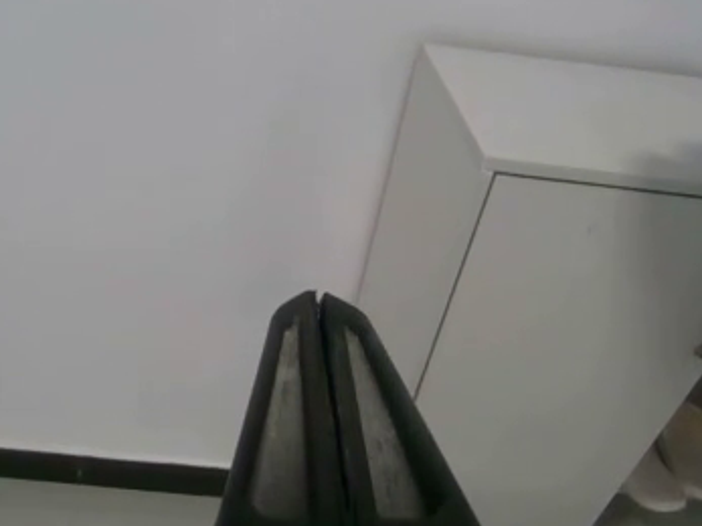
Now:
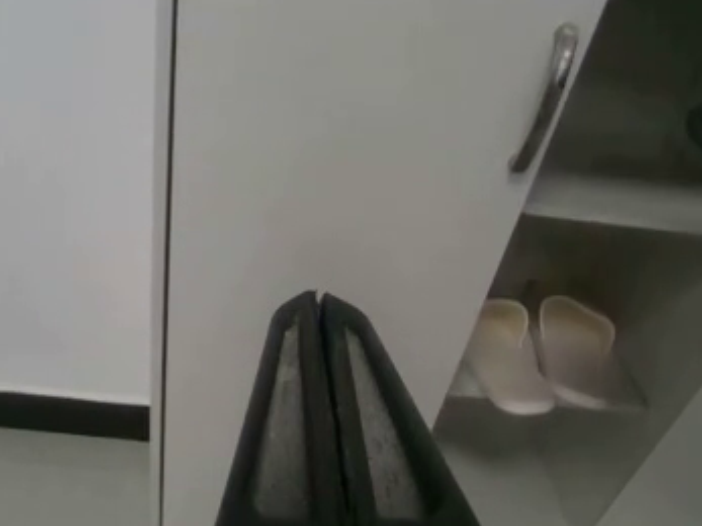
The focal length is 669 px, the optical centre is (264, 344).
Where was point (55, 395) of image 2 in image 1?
[209, 465]
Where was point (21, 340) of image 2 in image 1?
[188, 422]
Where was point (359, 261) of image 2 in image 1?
[568, 420]
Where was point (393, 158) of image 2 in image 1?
[613, 356]
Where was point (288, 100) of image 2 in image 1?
[544, 322]
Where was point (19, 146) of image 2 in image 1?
[219, 275]
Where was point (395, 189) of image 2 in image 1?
[609, 374]
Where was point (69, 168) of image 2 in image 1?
[259, 291]
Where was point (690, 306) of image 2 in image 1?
out of view
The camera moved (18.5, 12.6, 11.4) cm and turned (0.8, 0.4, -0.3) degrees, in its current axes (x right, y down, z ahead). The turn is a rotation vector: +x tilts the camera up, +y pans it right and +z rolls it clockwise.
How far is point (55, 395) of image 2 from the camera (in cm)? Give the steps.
Match in image 1: (209, 465)
Lens distortion: small
Corrected for the turn = (209, 465) rotated by (-0.8, -0.4, 0.3) degrees = (203, 474)
Disparity in x = 203 - 55 = 148 px
Pixels from centre = 203 - 264 = -61 px
Depth = (focal length * move right - pixels from centre * move ahead) / disparity = (669 * 18.5 - (-61) * 11.4) / 148 = (12376.5 - (-695.4)) / 148 = 13071.9 / 148 = 88.3 cm
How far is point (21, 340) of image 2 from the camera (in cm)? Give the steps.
Match in image 1: (188, 422)
Lens distortion: small
Corrected for the turn = (188, 422) rotated by (-0.8, -0.4, 0.3) degrees = (183, 431)
Disparity in x = 183 - 21 = 162 px
Pixels from centre = 183 - 264 = -81 px
Depth = (focal length * move right - pixels from centre * move ahead) / disparity = (669 * 18.5 - (-81) * 11.4) / 162 = (12376.5 - (-923.4)) / 162 = 13299.9 / 162 = 82.1 cm
